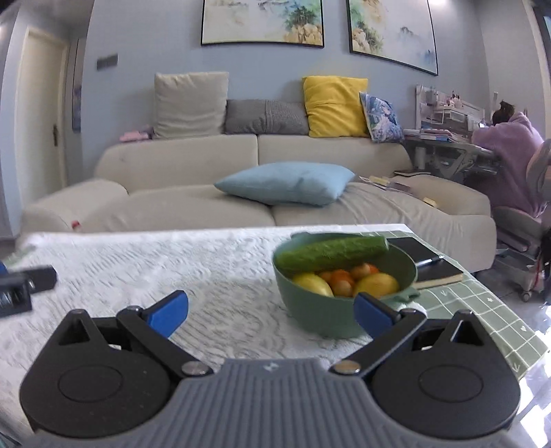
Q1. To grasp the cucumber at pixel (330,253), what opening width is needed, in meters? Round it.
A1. 0.04

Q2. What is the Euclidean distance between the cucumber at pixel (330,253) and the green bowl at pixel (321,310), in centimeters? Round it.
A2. 9

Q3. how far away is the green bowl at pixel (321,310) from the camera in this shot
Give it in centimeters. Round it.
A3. 27

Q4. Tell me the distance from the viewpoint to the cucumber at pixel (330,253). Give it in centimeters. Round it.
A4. 33

